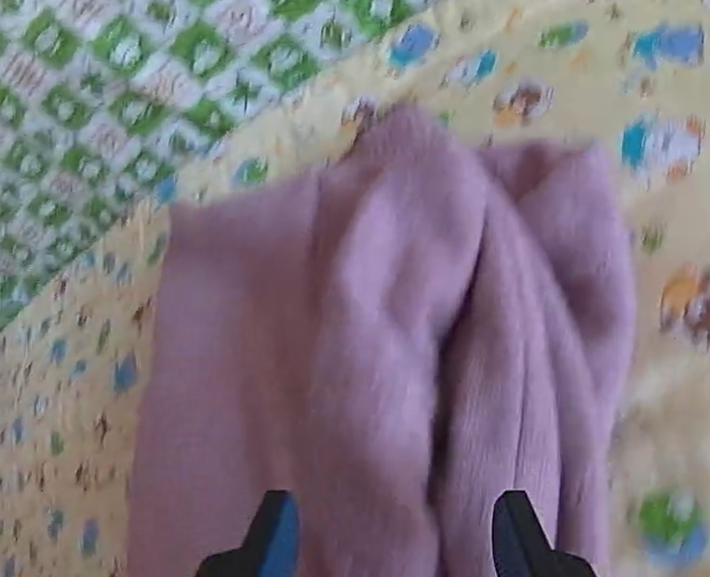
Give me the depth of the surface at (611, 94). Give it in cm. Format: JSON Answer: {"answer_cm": 22.3}
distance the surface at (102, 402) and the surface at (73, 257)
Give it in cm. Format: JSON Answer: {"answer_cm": 20.3}
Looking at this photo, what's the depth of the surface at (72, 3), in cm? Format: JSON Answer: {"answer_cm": 33.0}
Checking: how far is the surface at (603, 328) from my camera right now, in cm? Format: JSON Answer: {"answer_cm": 18.2}
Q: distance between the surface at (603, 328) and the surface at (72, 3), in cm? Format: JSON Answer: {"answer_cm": 38.4}
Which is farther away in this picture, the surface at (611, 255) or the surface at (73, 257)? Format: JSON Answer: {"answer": "surface at (73, 257)"}
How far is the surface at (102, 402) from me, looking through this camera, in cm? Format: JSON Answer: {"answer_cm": 41.5}
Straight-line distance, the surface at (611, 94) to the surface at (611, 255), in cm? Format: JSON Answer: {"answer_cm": 8.5}
